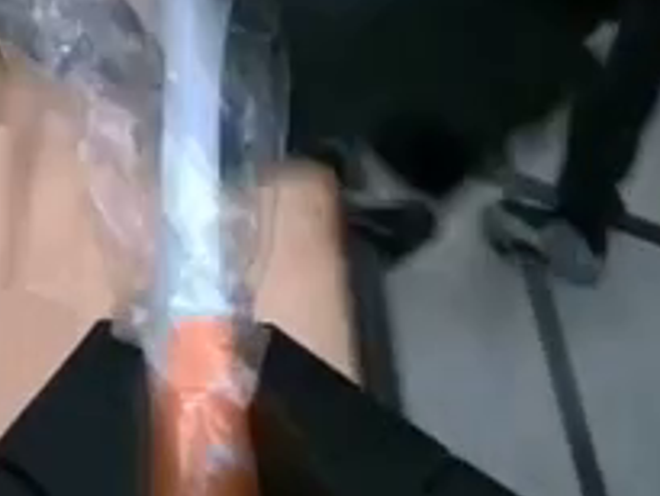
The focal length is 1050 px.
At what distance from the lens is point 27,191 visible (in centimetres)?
57.4

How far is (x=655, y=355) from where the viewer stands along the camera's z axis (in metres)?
2.463

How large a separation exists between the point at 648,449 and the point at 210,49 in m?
2.302

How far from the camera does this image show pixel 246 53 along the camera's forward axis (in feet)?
0.354

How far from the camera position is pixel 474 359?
2.088 m

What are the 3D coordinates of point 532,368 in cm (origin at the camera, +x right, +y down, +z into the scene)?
(37.6, 23.1, 218.6)

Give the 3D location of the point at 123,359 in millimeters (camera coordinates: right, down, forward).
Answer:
(-19, 10, 93)

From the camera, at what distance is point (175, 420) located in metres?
0.092

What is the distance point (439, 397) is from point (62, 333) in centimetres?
148.2

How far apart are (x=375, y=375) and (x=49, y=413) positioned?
23.19 inches

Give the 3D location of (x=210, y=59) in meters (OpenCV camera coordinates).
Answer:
(-0.012, -0.019, 0.107)

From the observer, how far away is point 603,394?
7.499 feet

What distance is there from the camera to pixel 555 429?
84.00 inches

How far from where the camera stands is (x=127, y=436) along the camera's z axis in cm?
7.8

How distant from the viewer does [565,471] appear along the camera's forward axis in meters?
2.090
